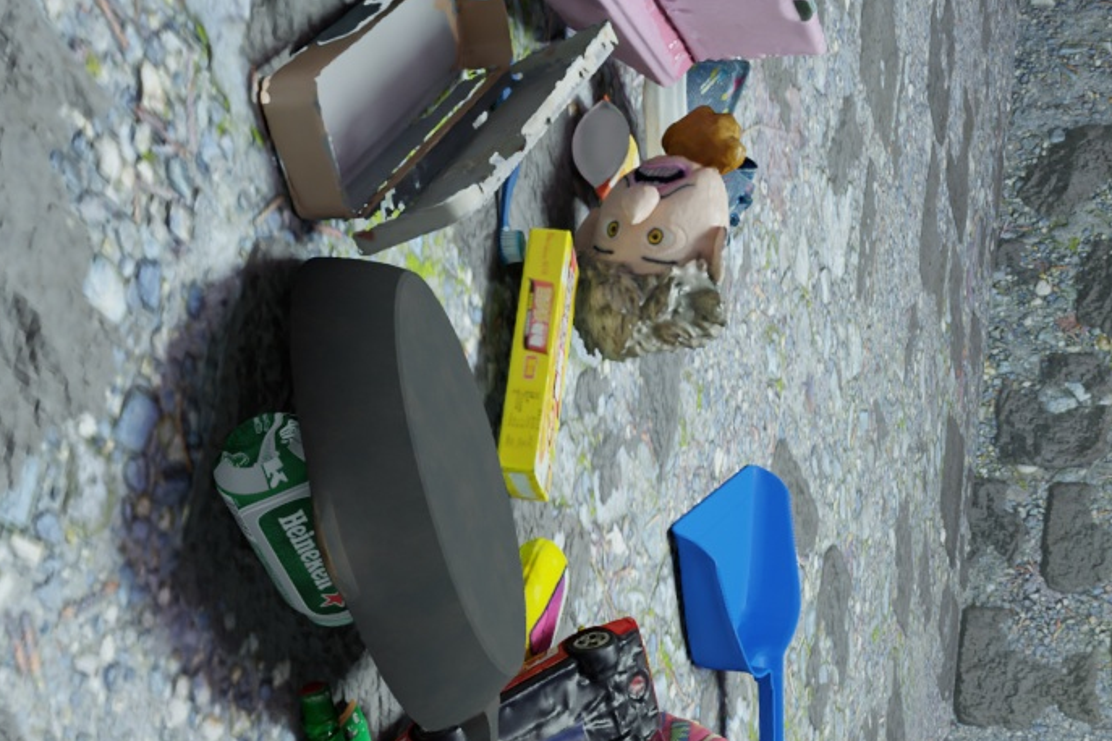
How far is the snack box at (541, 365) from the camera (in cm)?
90.4
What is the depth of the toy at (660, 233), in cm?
95.2
